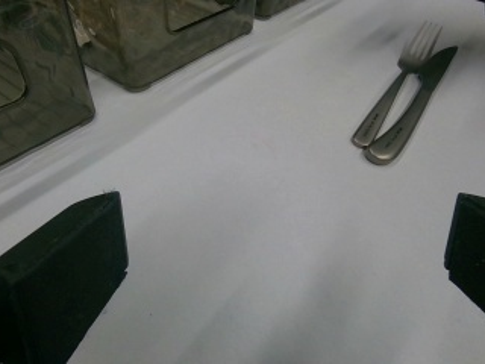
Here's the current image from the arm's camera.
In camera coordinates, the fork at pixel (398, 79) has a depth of 28.1 centimetres.
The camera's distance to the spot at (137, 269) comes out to 14.9 centimetres.
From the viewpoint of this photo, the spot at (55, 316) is 6.3 centimetres away.
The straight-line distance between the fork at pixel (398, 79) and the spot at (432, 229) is 15.8 centimetres.
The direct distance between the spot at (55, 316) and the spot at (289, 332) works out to 9.9 centimetres.
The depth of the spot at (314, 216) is 17.7 centimetres.
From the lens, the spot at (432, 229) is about 17.7 centimetres away.
